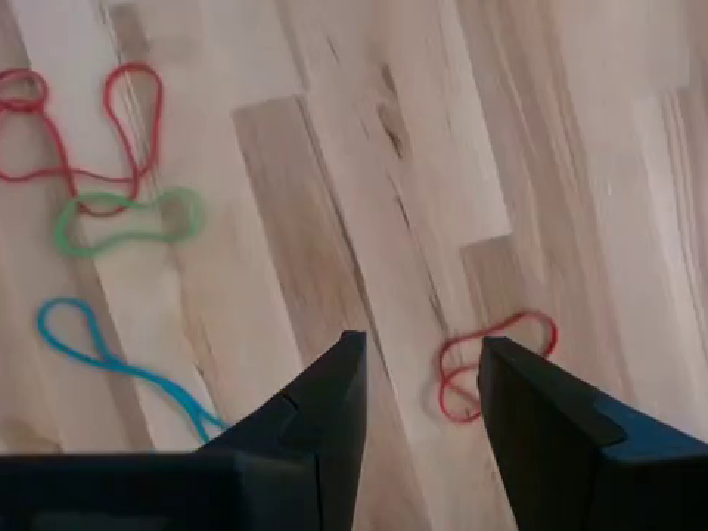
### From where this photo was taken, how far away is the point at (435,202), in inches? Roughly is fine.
Around 10 inches.

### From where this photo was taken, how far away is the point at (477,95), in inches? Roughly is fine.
Around 10 inches.

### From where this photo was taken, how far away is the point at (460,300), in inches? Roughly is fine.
Around 10 inches.

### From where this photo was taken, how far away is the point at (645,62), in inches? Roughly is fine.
Around 10 inches.

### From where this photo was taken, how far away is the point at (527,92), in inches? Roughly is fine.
Around 10 inches.

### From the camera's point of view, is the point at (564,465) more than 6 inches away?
no

